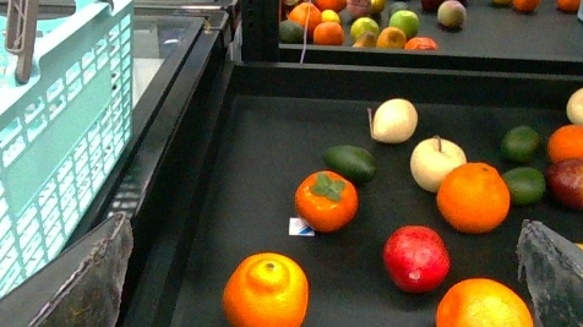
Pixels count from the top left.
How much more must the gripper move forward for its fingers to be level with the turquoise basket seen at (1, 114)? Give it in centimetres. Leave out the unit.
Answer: 17.0
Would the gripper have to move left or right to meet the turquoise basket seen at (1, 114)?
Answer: left
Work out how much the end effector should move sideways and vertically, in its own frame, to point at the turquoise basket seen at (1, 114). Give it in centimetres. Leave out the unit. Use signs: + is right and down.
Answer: (-16.9, 6.1)
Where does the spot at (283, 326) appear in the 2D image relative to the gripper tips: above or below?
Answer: below
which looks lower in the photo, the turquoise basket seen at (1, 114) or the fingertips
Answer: the fingertips
